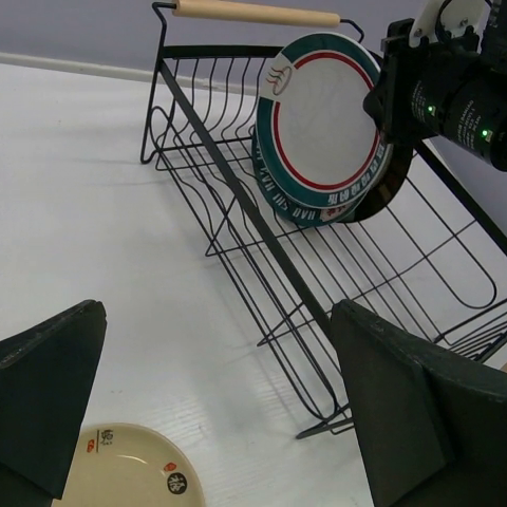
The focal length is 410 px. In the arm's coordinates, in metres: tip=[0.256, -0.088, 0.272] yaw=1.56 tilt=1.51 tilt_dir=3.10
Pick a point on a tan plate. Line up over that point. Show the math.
Tan plate: pixel (127, 465)
Going straight down, the gripper lands at: (118, 445)
Gap right in the image ≈ 0.009 m
Gap up in the image ≈ -0.014 m
Image right, in the arm's axes = (cos(yaw), sin(yaw)) = (cos(1.56), sin(1.56)) = (0.011, 1.000)
Image up, in the arm's axes = (-sin(yaw), cos(yaw)) = (-1.000, 0.011)
Move = gap right × image right + gap up × image up = 0.009 × (0.011, 1.000) + (-0.014) × (-1.000, 0.011) = (0.014, 0.009) m
Goal = tip + move = (0.256, -0.088) + (0.014, 0.009) = (0.270, -0.079) m
Length of the move = √(0.014² + 0.009²) = 0.017 m
Lined up before moving (within 0.02 m)? 0.017 < 0.02, so yes
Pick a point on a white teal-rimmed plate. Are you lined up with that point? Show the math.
White teal-rimmed plate: pixel (323, 150)
Going straight down, the gripper lands at: (118, 445)
Gap right in the image ≈ 0.182 m
Gap up in the image ≈ 0.325 m
Image right, in the arm's axes = (cos(yaw), sin(yaw)) = (cos(1.56), sin(1.56)) = (0.011, 1.000)
Image up, in the arm's axes = (-sin(yaw), cos(yaw)) = (-1.000, 0.011)
Move = gap right × image right + gap up × image up = 0.182 × (0.011, 1.000) + 0.325 × (-1.000, 0.011) = (-0.323, 0.186) m
Goal = tip + move = (0.256, -0.088) + (-0.323, 0.186) = (-0.067, 0.098) m
Length of the move = √((-0.323)² + 0.186²) = 0.373 m
Lined up (within 0.02 m)? 0.373 ≥ 0.02, so no
